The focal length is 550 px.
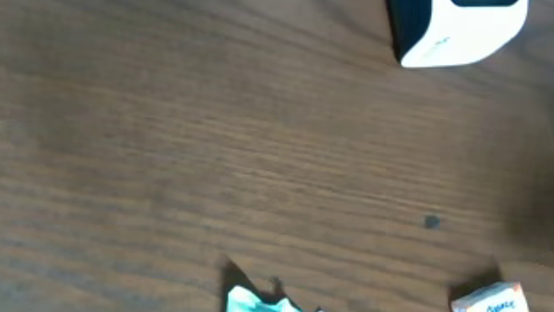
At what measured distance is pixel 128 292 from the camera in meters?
0.34

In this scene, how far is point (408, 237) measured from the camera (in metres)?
0.43

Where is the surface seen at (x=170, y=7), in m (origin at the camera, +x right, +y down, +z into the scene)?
(-0.077, -0.105, 0.392)

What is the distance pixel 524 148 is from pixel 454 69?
0.311ft

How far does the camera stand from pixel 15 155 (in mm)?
330

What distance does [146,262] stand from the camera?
0.35 metres

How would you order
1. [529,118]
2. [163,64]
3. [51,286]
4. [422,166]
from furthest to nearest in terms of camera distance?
[529,118]
[422,166]
[163,64]
[51,286]

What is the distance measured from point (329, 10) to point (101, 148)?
21.1cm

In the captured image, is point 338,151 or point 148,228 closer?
point 148,228

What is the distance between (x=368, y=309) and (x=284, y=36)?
0.21 m

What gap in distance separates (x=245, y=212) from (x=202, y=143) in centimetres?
5.7

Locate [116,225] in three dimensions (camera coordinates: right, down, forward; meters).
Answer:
(-0.105, 0.045, 0.346)

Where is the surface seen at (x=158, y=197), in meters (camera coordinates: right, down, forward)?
(-0.080, 0.028, 0.360)

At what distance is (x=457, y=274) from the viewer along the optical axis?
0.44 meters

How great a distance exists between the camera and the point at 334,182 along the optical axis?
41.6 centimetres

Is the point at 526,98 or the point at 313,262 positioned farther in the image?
the point at 526,98

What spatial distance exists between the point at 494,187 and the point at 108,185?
12.53 inches

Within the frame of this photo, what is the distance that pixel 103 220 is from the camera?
0.34 meters

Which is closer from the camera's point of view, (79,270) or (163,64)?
(79,270)

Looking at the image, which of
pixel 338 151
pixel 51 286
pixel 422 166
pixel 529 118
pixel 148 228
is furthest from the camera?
pixel 529 118

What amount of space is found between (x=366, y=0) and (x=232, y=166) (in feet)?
0.60

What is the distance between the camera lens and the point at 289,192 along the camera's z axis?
1.309 feet

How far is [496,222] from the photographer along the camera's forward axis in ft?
1.54
